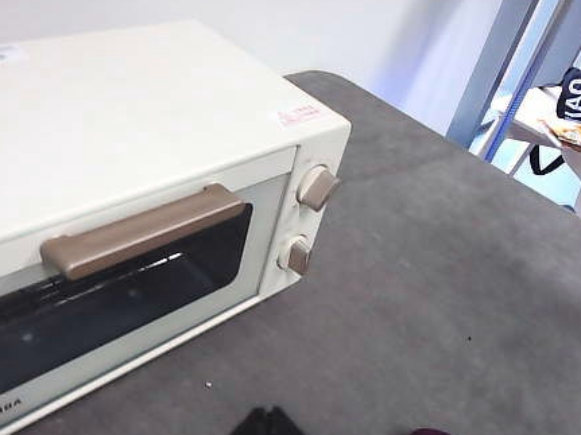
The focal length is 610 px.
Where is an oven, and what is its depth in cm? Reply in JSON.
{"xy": [82, 210], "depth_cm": 35.5}
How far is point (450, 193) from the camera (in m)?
0.868
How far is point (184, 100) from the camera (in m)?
0.469
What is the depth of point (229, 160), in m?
0.422
